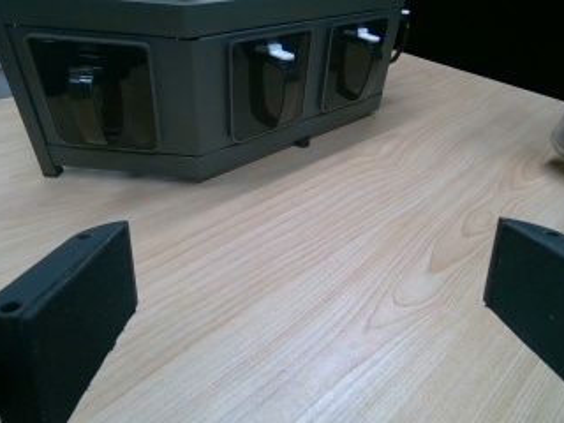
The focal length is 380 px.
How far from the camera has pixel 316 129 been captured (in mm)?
461

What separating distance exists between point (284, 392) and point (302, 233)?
0.476 feet

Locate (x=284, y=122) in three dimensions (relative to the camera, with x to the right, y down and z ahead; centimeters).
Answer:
(0.3, -9.4, 40.4)

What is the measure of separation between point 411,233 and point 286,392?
194mm

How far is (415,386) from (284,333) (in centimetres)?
8.5

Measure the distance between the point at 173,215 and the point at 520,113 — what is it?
1.898 feet

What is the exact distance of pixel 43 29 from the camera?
0.948 feet

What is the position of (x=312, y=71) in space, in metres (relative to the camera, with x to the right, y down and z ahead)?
(0.032, -0.145, 0.397)

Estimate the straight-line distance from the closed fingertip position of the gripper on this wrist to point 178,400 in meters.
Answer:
0.15

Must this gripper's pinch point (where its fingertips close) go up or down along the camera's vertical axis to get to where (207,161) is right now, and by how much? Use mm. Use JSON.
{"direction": "up", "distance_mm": 55}

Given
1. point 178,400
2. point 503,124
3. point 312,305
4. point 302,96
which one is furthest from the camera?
point 503,124

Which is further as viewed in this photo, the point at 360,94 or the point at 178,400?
the point at 360,94

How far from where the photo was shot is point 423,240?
0.35 m

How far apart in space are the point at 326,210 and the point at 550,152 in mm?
349

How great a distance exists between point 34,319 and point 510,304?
0.12 metres

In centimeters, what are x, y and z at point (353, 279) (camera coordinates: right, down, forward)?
(5.6, 5.3, 30.1)

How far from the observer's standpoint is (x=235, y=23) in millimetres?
305

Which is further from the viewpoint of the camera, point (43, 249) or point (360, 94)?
point (360, 94)

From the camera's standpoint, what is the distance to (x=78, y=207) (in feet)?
1.11

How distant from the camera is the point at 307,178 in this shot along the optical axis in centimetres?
41.0

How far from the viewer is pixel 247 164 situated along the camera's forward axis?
417mm

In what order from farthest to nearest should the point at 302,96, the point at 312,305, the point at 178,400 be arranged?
the point at 302,96 > the point at 312,305 > the point at 178,400

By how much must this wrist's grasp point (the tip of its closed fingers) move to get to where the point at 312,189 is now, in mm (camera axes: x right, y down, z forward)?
(25, -30, 281)

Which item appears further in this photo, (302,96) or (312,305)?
(302,96)

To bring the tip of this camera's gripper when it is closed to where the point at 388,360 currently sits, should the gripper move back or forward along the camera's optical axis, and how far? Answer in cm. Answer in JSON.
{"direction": "forward", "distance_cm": 13.3}

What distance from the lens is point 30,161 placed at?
388 millimetres

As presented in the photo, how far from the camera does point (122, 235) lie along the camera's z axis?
110mm
